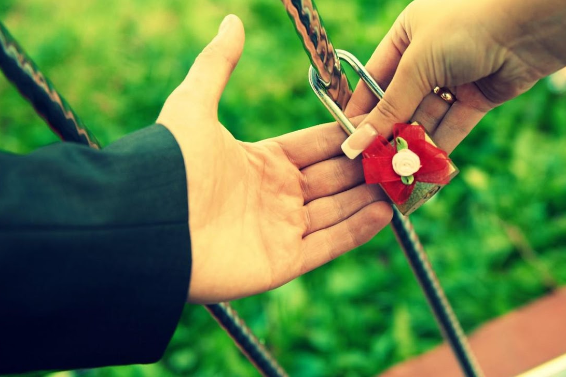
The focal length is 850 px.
[request] Estimate depth: the surface at (327,221). Roughly is fine. Use a full sentence.
[reply] The surface at (327,221) sits 480 millimeters from the camera.
[request] Estimate depth: the red ribbon bow at (385,165). Roughly is fine. Use a full sentence.
[reply] The red ribbon bow at (385,165) sits 453 millimeters from the camera.
[request] Estimate depth: the surface at (512,79). Roughly is fine. Use a full sentence.
[reply] The surface at (512,79) sits 475 millimeters from the camera.
[request] Estimate depth: the surface at (406,137). Roughly is fine. Use a full sentence.
[reply] The surface at (406,137) sits 459 millimeters from the camera.
